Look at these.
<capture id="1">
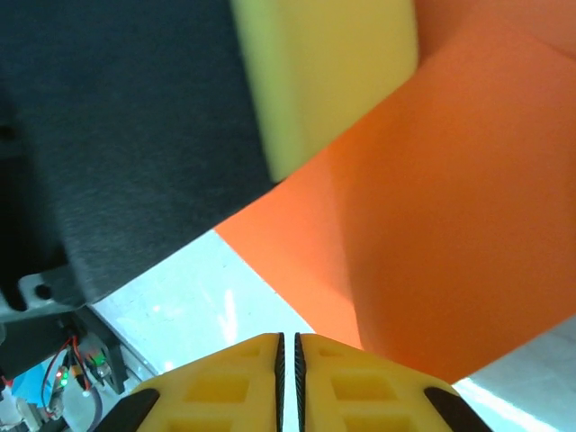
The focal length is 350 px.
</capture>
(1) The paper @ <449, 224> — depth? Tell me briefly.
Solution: It's roughly 7.7 cm from the lens.
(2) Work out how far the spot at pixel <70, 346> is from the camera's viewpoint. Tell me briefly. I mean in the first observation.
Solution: I'd estimate 32.9 cm.
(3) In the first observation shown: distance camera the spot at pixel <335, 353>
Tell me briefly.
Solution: Its depth is about 7.6 cm.
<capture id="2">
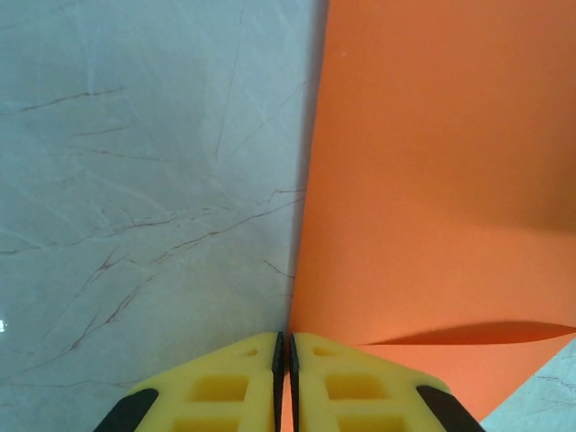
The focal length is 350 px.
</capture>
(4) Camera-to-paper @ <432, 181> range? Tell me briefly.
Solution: It's 9.6 cm away.
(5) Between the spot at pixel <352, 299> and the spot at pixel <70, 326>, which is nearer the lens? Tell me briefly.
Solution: The spot at pixel <70, 326> is the nearer one.
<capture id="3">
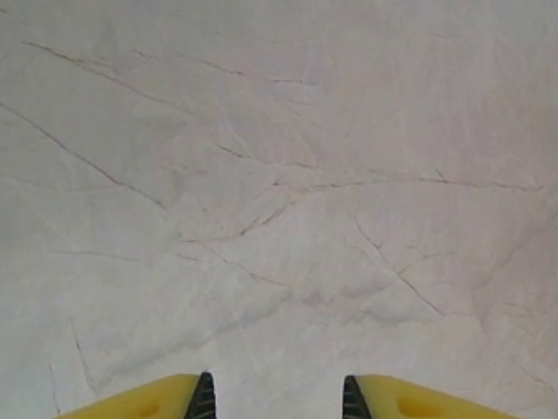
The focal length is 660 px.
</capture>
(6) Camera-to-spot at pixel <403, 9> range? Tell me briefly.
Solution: Roughly 22.6 cm from the viewpoint.
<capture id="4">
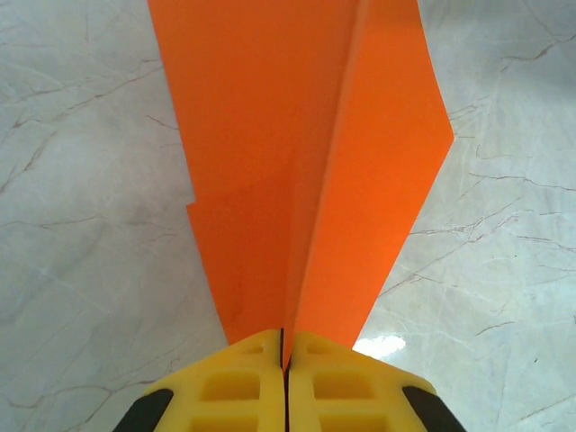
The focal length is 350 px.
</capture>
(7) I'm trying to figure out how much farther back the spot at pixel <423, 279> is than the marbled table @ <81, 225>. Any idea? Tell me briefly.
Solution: The spot at pixel <423, 279> sits 2.9 cm further back.
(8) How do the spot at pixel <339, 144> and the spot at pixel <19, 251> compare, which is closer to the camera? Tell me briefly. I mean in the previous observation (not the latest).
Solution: The spot at pixel <19, 251>, by the look of it.
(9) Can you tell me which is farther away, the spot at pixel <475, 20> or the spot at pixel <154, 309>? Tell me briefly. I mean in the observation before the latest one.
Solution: the spot at pixel <475, 20>
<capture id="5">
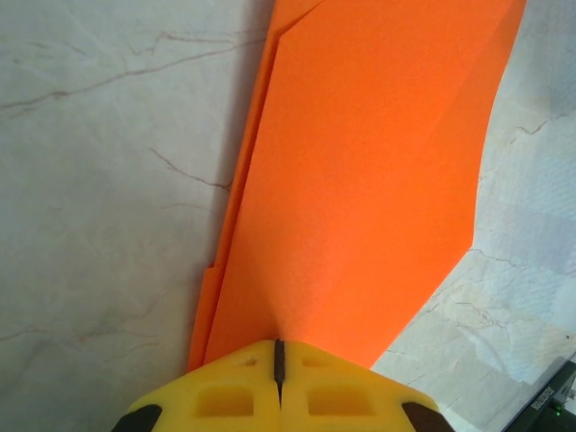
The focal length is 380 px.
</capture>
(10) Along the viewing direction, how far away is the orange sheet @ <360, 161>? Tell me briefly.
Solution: I'd say 9.0 cm.
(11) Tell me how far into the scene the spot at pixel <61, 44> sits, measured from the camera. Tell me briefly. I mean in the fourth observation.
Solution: Its depth is about 10.2 cm.
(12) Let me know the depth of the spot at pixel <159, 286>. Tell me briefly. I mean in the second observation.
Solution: I'd estimate 7.7 cm.
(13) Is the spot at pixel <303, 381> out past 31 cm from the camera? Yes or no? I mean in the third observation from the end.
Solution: No.
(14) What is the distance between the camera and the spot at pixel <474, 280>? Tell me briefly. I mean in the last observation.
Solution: 16.7 cm.
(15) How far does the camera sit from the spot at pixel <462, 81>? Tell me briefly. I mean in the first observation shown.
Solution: Approximately 6.6 cm.
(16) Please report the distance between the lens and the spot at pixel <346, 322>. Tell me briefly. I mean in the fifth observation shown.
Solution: It's about 10.8 cm away.
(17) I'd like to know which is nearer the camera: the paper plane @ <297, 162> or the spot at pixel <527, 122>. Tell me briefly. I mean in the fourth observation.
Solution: Pretty sure it's the paper plane @ <297, 162>.
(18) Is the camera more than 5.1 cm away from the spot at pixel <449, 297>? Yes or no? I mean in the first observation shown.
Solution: Yes.
